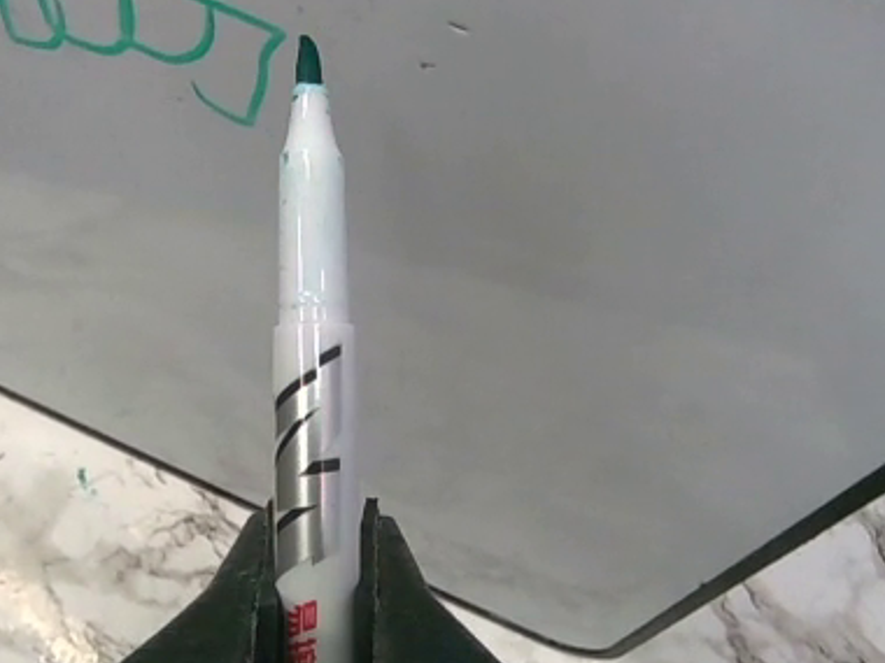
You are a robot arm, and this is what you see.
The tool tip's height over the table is 9 in.
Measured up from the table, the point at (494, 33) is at 10 in.
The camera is 15 in above the table.
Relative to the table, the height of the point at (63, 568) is 0 in.
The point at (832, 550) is 0 in above the table.
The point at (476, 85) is 9 in above the table.
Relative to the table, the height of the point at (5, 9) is 8 in.
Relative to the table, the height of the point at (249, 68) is 9 in.
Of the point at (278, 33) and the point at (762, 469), the point at (278, 33) is higher.
